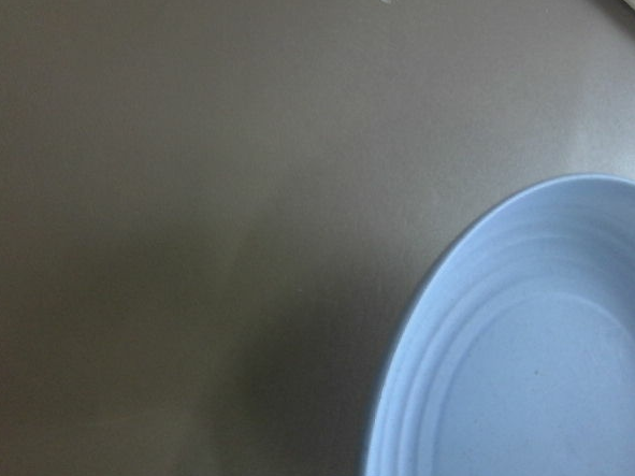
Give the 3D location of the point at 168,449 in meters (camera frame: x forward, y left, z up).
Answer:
(0.177, 0.053, -0.075)

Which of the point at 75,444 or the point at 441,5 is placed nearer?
the point at 75,444

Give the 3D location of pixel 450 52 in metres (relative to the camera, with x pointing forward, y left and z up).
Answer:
(0.252, -0.067, 0.094)

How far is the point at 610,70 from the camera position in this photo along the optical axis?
0.313 meters

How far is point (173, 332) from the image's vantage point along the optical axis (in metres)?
0.181

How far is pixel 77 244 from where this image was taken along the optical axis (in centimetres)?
16.9

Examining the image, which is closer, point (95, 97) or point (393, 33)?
point (95, 97)

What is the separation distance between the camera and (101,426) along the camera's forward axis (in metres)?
0.168

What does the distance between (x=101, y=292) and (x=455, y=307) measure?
125mm

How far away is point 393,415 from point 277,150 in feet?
0.363

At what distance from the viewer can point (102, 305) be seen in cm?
17.1

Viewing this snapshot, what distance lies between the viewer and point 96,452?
16.7 cm

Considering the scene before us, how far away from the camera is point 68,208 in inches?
6.62

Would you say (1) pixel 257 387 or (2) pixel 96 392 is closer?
(2) pixel 96 392

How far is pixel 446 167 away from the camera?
245mm

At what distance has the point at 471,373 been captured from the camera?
0.193 m

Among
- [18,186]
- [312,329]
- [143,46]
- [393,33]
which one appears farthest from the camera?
[393,33]

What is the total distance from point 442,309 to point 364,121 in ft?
0.308

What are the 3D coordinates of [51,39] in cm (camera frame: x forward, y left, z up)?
(17.0, 9.0, 6.7)

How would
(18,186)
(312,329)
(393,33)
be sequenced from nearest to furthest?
1. (18,186)
2. (312,329)
3. (393,33)

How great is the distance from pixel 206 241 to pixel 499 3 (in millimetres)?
207

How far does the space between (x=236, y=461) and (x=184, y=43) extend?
0.159 m

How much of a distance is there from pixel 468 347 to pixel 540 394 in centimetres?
4.5
